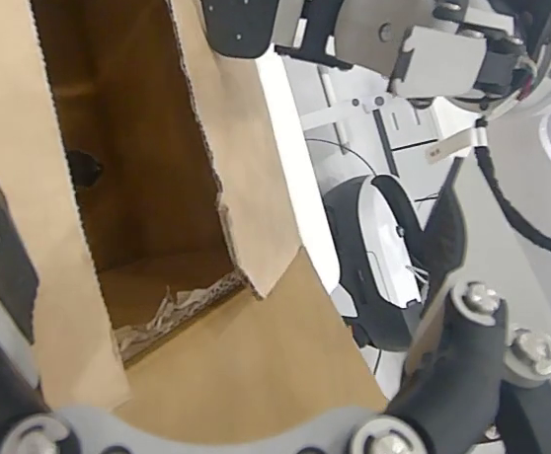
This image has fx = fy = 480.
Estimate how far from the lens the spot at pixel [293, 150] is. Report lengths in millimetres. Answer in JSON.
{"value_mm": 696}

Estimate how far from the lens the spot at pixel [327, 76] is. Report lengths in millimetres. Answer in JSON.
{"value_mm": 2472}

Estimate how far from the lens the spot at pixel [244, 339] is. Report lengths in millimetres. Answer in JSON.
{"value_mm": 246}

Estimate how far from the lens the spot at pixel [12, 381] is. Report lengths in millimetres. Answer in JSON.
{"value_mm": 72}

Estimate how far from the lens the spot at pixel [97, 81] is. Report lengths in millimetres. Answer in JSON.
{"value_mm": 357}

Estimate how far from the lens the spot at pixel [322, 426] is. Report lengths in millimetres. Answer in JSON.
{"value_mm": 69}

